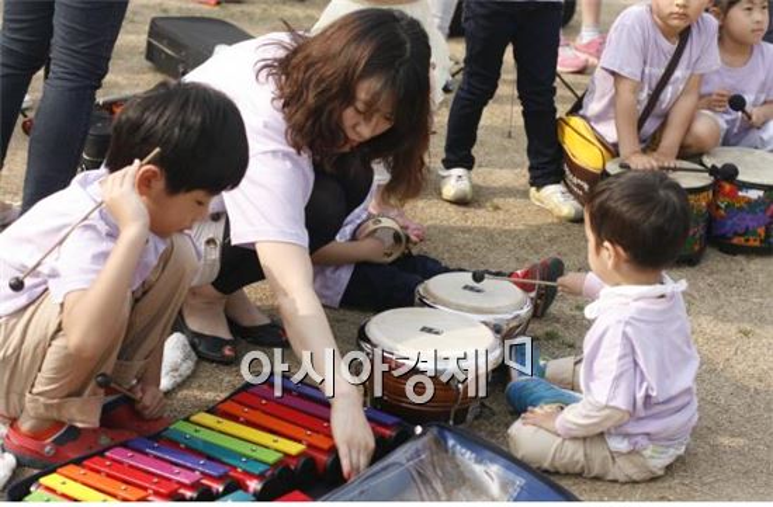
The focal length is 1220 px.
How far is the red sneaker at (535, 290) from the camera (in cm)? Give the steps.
Edge pixels: (519, 288), (563, 261)
Real size parallel to the image plane ≈ 15.3 cm
Size in pixels = √((563 - 519)² + (288 - 261)²) = 52 px
Distance from the camera = focal length × real size / size in pixels = 1220 × 15.3 / 52 = 359.0 cm
